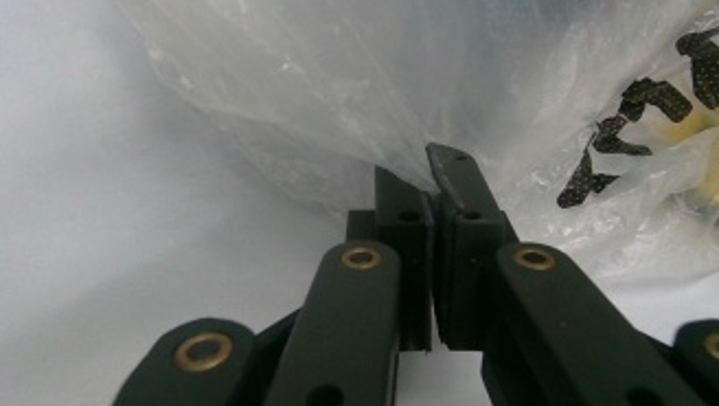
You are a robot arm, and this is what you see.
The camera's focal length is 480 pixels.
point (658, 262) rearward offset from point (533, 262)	0.07 m
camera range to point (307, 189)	0.14 m
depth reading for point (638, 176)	0.13 m
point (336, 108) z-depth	0.13 m
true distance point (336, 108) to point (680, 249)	0.11 m
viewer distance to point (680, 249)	0.14 m
